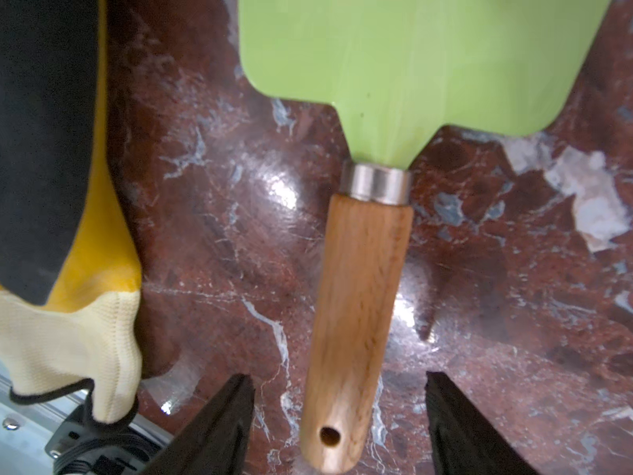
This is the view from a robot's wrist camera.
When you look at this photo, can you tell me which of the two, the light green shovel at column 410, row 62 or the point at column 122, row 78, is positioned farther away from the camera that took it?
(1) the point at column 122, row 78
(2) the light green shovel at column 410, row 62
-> (1) the point at column 122, row 78
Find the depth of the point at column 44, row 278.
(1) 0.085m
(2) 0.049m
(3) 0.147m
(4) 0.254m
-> (1) 0.085m
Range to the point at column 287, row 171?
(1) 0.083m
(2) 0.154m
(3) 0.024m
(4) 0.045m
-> (1) 0.083m
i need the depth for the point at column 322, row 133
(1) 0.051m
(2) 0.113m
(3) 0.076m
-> (3) 0.076m
